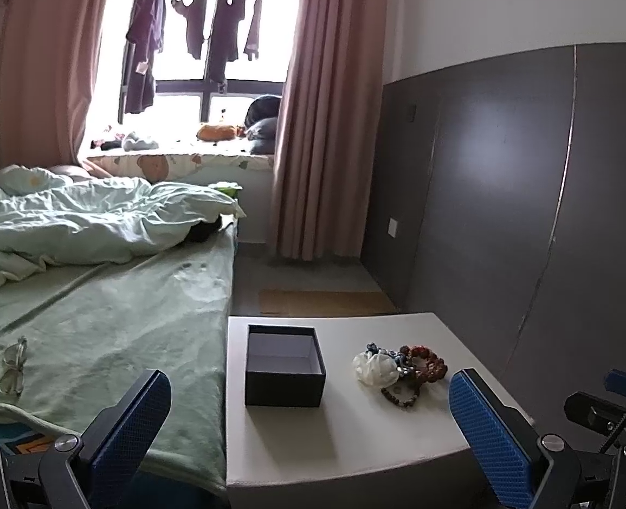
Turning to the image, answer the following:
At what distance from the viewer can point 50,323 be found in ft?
1.556

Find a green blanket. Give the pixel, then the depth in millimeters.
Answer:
(78, 320), 507 millimeters

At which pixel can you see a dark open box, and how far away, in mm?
(285,366), 421 mm

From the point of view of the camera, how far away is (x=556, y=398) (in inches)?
24.90

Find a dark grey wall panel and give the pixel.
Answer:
[549, 200]

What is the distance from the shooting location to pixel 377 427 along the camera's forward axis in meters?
0.386

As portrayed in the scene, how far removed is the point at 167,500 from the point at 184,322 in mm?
336

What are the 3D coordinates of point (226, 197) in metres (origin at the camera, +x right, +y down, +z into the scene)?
(-0.301, -0.200, 1.129)

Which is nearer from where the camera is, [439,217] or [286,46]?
[439,217]

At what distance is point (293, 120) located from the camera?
5.746 feet

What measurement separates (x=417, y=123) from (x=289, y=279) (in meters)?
1.076

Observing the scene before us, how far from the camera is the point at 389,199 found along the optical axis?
5.868 feet

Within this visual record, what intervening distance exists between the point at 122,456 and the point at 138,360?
0.447 metres

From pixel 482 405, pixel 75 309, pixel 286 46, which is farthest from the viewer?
pixel 286 46

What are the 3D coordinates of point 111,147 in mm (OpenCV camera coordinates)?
(-1462, -808, 2042)

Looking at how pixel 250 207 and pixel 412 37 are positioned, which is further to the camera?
pixel 250 207

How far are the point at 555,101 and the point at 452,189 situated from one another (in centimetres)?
58.0

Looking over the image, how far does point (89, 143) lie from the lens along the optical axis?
6.704 ft

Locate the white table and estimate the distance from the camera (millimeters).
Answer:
(338,439), 364 millimeters

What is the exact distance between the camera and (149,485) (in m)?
0.272

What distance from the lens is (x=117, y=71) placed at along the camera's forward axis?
218.2cm
